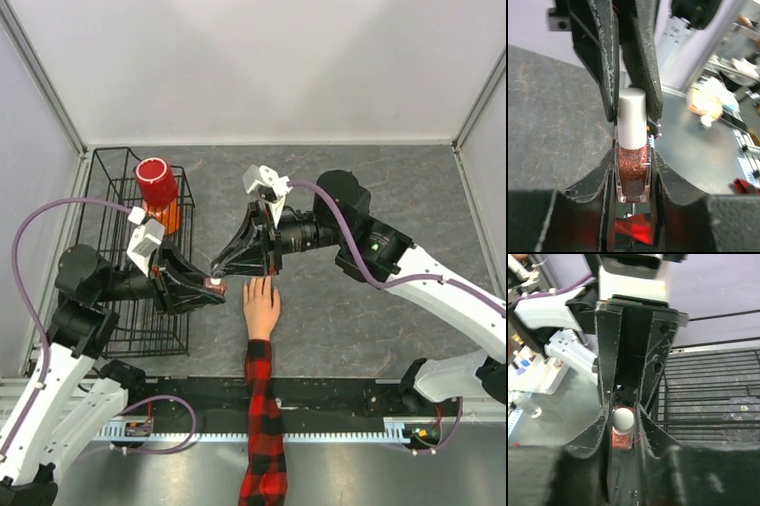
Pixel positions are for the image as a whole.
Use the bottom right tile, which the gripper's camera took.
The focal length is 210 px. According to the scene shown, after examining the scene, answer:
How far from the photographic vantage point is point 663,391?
2.037 feet

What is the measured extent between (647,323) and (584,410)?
529mm

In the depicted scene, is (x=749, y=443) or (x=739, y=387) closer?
(x=749, y=443)

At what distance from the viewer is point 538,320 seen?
0.404 meters

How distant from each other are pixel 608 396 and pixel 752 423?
1.105ft

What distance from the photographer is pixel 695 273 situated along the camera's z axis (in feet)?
1.880

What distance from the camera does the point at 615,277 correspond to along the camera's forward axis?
164mm

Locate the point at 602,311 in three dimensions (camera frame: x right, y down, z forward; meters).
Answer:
(-0.024, -0.054, 0.160)

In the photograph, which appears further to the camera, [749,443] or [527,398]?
[527,398]

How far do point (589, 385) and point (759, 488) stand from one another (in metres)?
0.709

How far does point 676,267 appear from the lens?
56.8 cm

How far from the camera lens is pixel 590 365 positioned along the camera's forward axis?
47.5 cm

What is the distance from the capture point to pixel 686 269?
0.568m

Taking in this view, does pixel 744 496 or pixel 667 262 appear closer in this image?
pixel 744 496

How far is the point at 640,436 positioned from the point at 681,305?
63.8cm

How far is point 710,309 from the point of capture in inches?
25.54

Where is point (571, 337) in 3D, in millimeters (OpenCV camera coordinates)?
(-150, -102, 486)

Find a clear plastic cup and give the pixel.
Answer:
(742,414)
